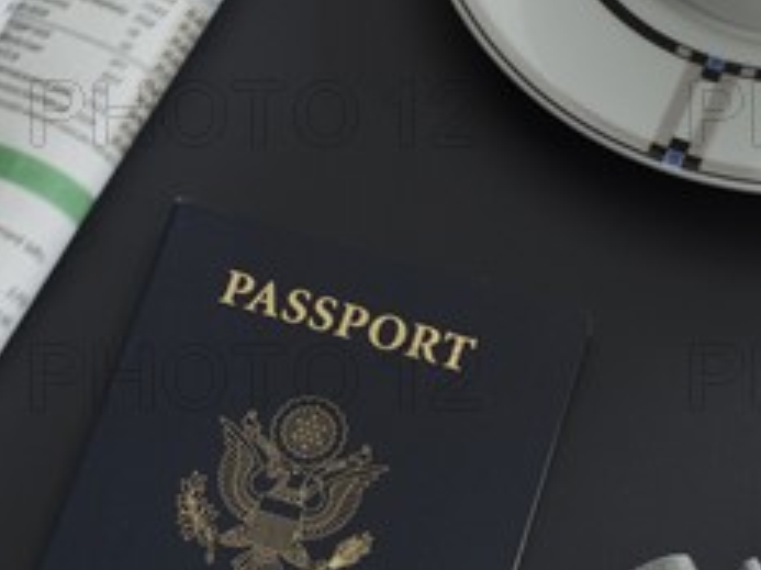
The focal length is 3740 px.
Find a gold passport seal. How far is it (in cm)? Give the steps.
Location: (281, 495)
Edge pixels: (209, 561), (350, 433)
Size in the image = √((350 − 209)² + (561 − 433)²) = 190 px
True size ≈ 3.8 cm
Distance = focal length × true size / size in the image = 3740 × 3.8 / 190 = 74.8 cm
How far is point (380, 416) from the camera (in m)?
0.744
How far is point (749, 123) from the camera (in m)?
0.736
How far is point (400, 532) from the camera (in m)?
0.736
